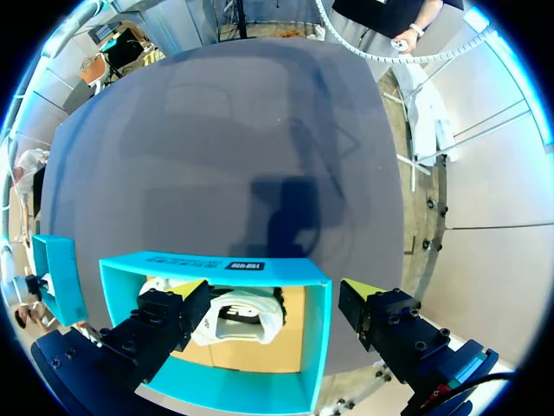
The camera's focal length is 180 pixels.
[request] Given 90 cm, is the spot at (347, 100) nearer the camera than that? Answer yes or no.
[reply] Yes.
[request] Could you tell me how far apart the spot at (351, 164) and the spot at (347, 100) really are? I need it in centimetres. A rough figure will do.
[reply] 18
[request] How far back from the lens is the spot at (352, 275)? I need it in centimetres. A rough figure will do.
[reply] 34
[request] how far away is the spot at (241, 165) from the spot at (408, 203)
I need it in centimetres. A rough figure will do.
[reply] 133
